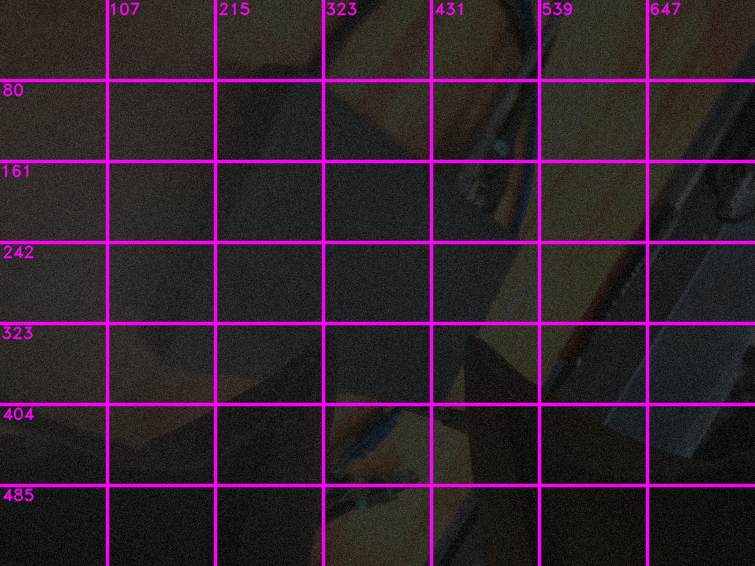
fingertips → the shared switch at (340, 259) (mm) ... 54
